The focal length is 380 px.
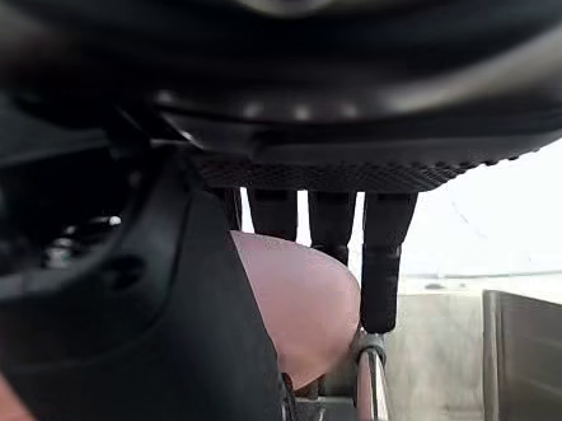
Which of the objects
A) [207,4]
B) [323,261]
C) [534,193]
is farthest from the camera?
[534,193]

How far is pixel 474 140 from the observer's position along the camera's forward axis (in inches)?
2.30

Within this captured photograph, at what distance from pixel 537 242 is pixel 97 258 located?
0.443 meters

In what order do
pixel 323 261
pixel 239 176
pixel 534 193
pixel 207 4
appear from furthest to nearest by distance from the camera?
pixel 534 193 > pixel 323 261 > pixel 239 176 > pixel 207 4

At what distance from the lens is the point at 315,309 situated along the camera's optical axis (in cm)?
10.1

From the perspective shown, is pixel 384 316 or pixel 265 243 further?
pixel 384 316

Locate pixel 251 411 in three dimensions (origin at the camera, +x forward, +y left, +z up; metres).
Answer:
(0.064, 0.005, -0.035)

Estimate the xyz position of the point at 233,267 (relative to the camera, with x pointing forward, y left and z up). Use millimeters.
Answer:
(68, 8, -10)

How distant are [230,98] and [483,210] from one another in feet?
1.344

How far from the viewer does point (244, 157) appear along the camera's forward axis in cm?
6.7

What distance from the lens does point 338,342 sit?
10.3 cm

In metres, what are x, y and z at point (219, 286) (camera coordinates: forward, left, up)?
(0.061, 0.010, -0.012)

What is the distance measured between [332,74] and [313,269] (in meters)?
0.063

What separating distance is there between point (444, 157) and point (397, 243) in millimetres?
63

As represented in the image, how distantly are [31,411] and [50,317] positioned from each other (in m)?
0.015

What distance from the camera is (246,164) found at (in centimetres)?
7.9

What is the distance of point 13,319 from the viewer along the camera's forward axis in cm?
4.7

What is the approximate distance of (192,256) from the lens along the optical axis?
5.7 centimetres

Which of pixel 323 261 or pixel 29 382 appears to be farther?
pixel 323 261

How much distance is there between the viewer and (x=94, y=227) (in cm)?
5.4

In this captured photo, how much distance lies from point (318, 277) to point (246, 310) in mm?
38

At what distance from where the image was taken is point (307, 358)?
0.099 m

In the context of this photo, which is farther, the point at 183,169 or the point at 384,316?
the point at 384,316
